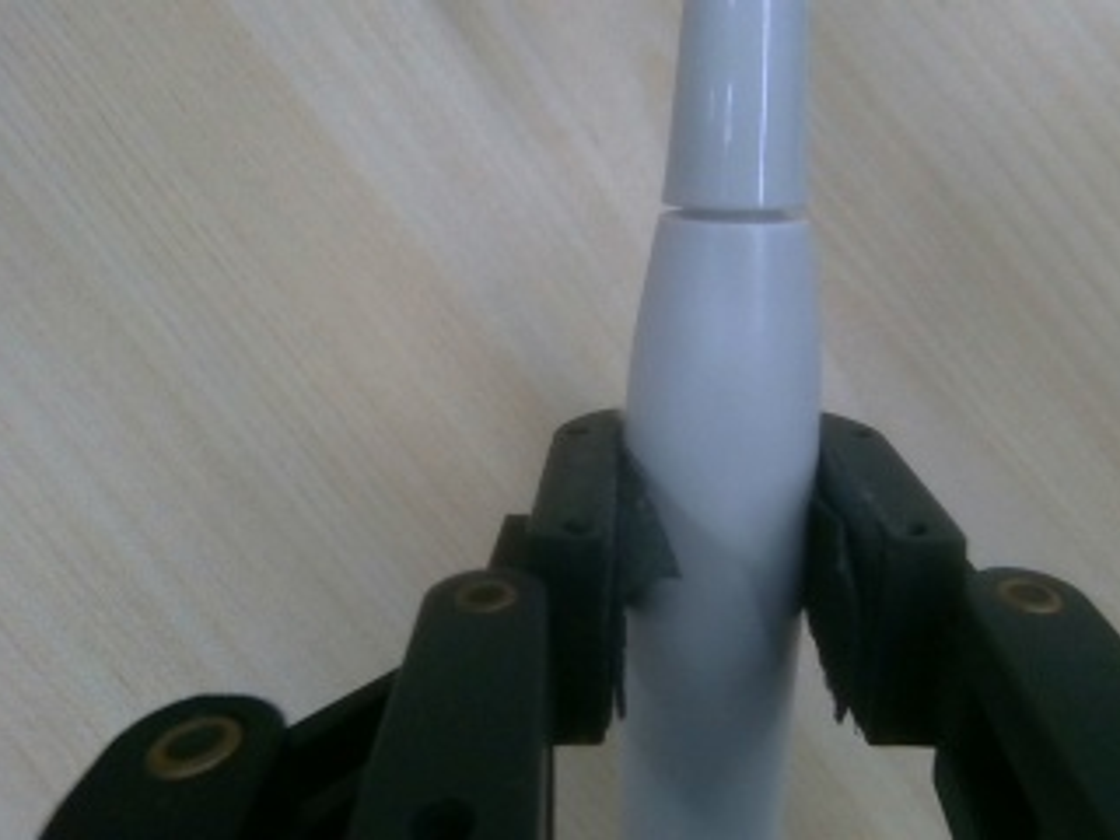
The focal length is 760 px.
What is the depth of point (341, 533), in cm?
15.2
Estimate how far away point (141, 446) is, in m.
0.15
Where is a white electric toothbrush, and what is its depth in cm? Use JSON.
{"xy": [726, 358], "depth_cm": 8.2}
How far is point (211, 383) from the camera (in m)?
0.15
